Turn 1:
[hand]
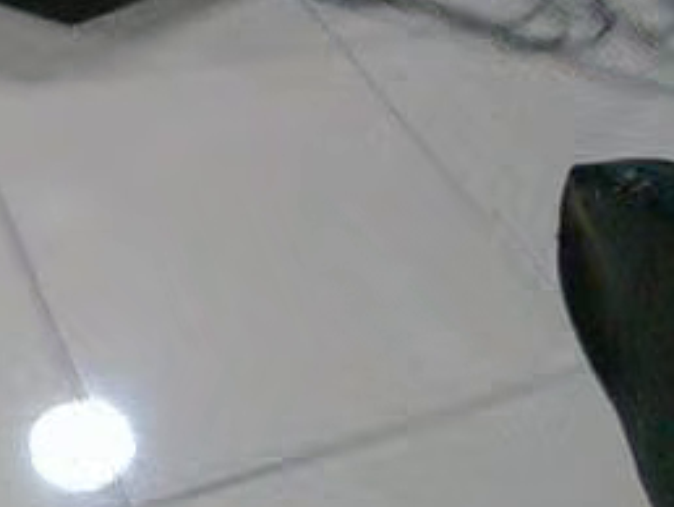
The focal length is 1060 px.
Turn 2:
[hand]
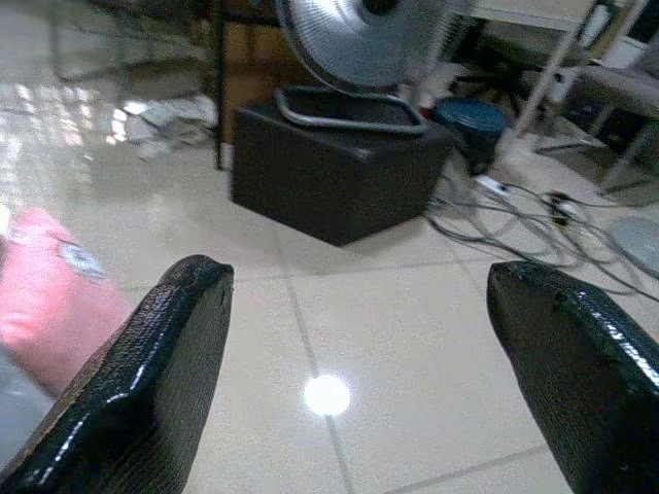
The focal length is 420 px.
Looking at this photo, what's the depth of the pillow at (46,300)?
approximately 512 mm
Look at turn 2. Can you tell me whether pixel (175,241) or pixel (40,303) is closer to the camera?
pixel (40,303)
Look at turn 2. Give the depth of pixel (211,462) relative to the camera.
approximately 710 mm
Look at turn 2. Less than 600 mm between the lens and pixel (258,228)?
no
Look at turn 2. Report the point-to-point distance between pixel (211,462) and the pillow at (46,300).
approximately 391 mm
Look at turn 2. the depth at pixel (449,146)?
approximately 1142 mm
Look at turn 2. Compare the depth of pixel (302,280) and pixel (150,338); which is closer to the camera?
pixel (150,338)
